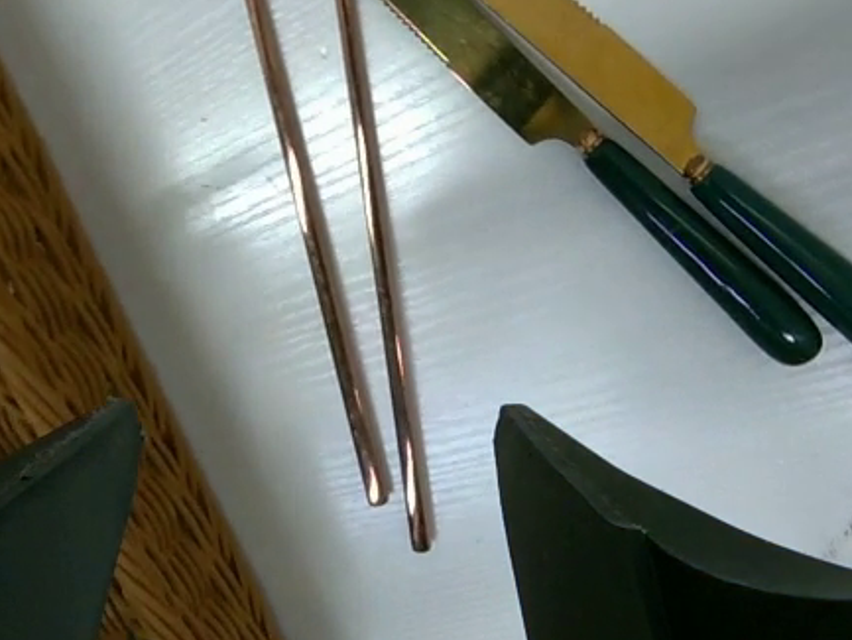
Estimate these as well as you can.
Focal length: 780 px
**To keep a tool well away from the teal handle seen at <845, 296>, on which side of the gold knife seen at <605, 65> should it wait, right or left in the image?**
Left

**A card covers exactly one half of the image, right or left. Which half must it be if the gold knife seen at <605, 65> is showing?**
Left

